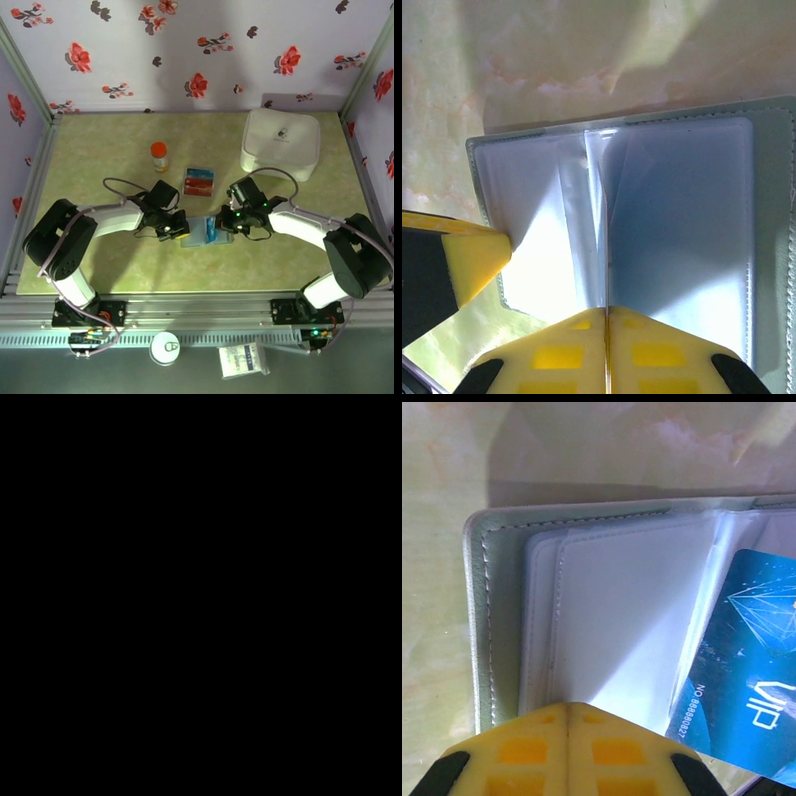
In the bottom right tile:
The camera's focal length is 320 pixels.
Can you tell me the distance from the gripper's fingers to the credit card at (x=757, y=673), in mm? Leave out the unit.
75

